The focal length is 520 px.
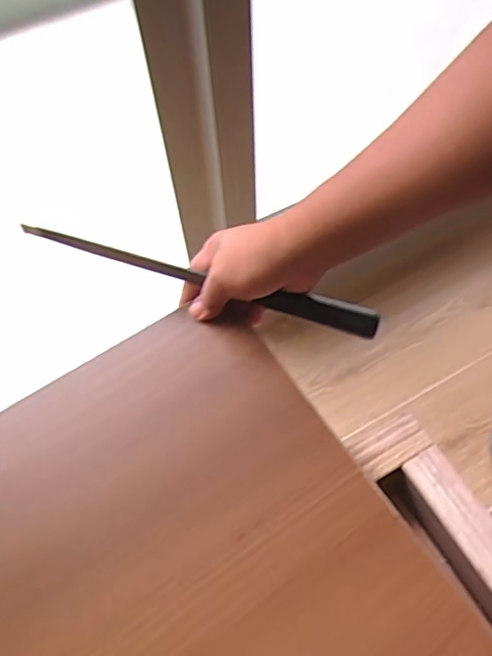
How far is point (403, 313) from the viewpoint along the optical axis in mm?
940

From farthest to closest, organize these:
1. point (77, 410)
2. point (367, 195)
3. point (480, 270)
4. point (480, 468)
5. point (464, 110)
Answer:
point (480, 270) → point (480, 468) → point (77, 410) → point (367, 195) → point (464, 110)

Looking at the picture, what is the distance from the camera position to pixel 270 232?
0.40 meters

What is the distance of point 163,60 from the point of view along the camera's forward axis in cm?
50.6

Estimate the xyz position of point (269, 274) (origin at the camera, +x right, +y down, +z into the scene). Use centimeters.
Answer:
(1.8, -4.2, 41.2)

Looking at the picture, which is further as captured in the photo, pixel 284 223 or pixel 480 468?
pixel 480 468

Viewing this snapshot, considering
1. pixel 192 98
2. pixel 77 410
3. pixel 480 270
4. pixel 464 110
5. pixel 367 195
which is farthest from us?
pixel 480 270

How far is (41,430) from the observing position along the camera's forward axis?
42.9cm

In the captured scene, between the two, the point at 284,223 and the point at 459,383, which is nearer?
the point at 284,223

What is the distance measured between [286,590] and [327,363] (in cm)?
54.3

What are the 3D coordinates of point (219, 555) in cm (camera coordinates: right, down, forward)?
(-2.0, 17.1, 39.0)

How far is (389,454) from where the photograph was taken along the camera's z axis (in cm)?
43.8

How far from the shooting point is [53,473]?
0.42 meters

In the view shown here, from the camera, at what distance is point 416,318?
36.96 inches

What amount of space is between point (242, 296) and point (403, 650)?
280 millimetres

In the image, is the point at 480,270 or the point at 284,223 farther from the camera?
the point at 480,270

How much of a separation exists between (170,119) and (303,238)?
271 millimetres

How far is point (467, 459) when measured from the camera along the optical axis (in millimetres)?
803

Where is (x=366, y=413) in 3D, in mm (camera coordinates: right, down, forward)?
(201, 142, 865)

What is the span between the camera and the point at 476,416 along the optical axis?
831 mm

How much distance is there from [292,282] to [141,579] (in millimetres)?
252

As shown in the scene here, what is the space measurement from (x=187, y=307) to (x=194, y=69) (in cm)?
24.3

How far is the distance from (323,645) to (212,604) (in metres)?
0.08
